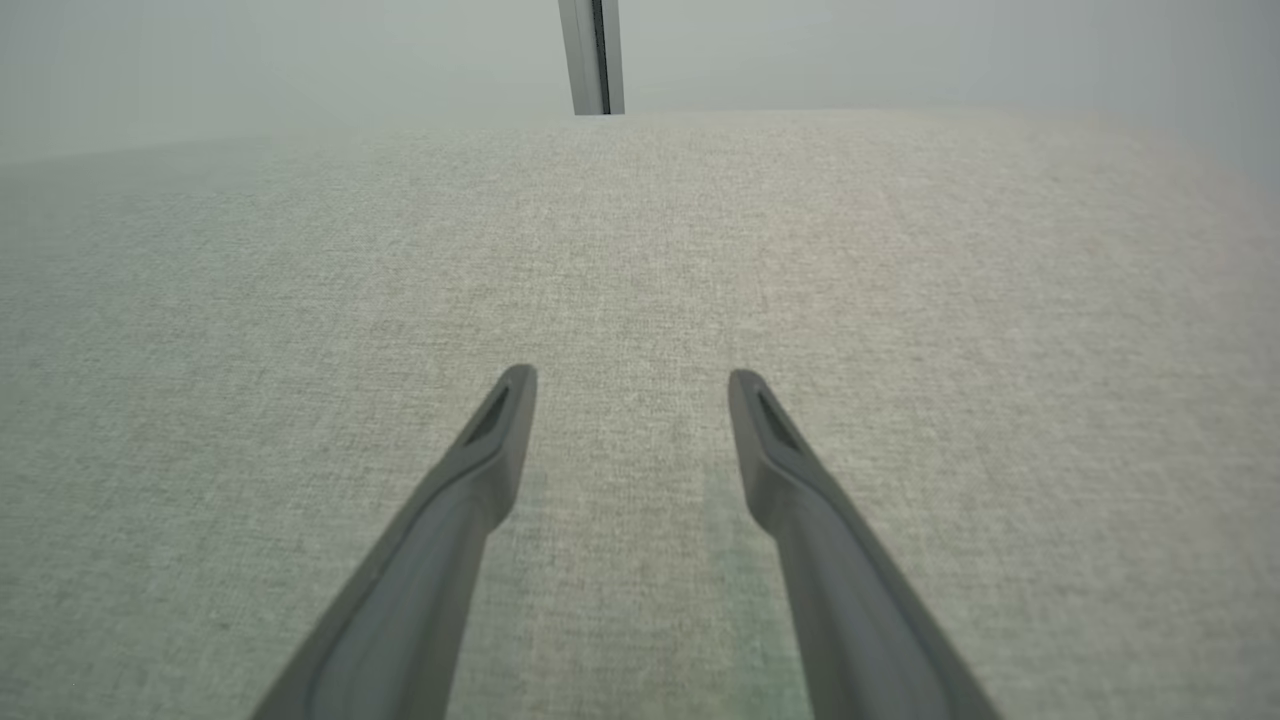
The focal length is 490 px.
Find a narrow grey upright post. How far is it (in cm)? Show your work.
Pixel: (592, 54)
Edges: (566, 58), (620, 55)
Apparent span = √((620 − 566)² + (58 − 55)²) = 54 px
Physical span ≈ 6.3 cm
Depth = focal length × physical span ÷ apparent span = 490 × 6.3 ÷ 54 = 57.2 cm
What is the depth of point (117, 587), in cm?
11.5
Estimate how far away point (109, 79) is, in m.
0.619
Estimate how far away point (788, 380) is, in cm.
14.7
